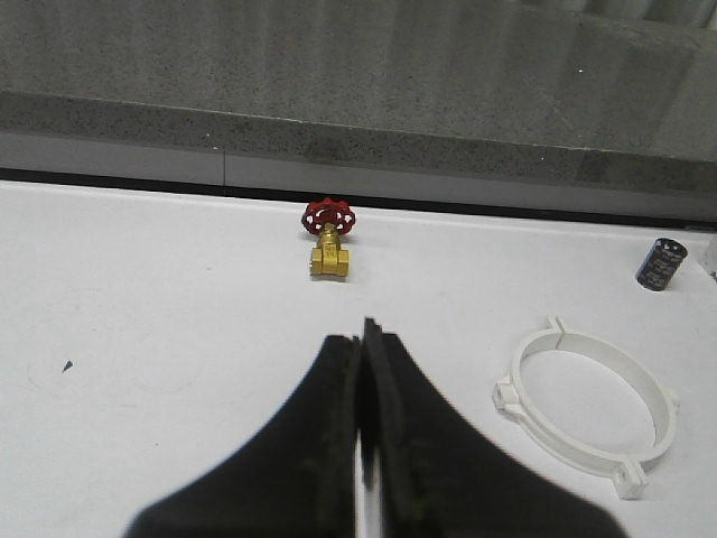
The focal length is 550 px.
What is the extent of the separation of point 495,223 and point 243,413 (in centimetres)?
35.2

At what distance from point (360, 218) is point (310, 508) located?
20.76 inches

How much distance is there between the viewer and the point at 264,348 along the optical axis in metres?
0.43

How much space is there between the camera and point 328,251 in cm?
49.9

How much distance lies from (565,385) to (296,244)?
0.27 m

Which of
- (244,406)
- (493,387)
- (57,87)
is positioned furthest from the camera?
(57,87)

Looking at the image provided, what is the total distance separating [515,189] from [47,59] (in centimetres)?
50.7

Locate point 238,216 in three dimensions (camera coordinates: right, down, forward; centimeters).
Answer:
(-12.4, -2.8, 55.9)

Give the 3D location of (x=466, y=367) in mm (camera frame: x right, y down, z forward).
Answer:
(85, 98, 438)

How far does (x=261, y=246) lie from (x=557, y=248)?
308 millimetres

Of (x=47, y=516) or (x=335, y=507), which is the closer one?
(x=335, y=507)

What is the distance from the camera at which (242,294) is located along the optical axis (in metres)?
0.47

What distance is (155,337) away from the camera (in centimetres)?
42.2

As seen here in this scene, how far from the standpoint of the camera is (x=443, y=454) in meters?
0.07

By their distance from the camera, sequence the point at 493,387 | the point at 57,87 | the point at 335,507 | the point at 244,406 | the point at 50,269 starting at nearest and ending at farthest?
the point at 335,507
the point at 244,406
the point at 493,387
the point at 50,269
the point at 57,87

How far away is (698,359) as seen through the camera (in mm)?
477

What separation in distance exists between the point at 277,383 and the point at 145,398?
9.0cm

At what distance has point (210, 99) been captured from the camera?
541 mm

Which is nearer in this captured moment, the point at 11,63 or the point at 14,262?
the point at 14,262

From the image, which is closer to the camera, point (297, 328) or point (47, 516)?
point (47, 516)

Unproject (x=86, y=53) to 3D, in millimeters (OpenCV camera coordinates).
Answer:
(-290, -203, 589)

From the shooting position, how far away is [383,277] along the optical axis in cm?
51.2

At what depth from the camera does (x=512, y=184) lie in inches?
23.69
